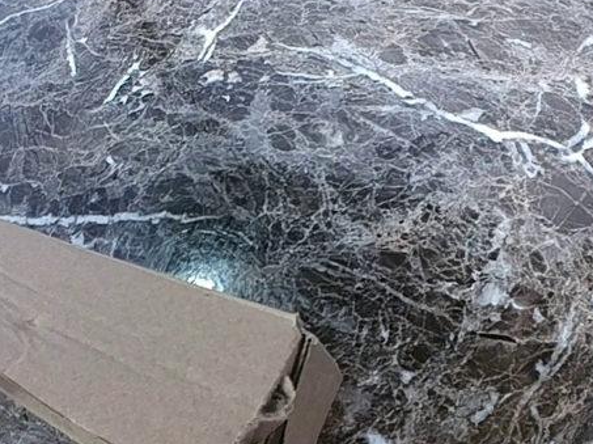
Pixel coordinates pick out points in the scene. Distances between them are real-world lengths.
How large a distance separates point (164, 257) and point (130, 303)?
103 millimetres

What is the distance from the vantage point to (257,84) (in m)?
0.26

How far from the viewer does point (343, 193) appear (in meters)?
0.22

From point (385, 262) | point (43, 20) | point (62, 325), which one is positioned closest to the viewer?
point (62, 325)

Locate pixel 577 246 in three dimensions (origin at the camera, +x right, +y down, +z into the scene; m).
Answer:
(0.135, 0.010, 0.186)

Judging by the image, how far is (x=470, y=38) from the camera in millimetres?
245

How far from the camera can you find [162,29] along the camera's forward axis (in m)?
0.30

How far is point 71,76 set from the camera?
303mm

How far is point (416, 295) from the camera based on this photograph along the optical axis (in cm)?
19.3

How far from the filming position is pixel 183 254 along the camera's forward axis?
222 mm

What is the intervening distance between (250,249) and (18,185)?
0.596ft

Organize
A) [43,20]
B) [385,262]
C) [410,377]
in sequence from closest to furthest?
[410,377], [385,262], [43,20]

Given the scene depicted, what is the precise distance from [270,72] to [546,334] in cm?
20.6

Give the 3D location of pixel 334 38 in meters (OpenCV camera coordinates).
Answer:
(0.026, -0.113, 0.263)

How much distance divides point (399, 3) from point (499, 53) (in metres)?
0.07

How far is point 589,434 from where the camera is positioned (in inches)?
6.01

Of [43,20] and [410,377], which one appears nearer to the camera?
[410,377]

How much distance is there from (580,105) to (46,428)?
0.34m

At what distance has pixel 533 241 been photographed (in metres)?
0.19

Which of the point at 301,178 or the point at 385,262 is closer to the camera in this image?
the point at 385,262

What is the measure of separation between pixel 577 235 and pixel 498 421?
94mm

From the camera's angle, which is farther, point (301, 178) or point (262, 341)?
point (301, 178)

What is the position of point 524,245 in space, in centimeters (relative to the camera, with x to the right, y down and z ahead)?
(10.7, 1.0, 19.2)
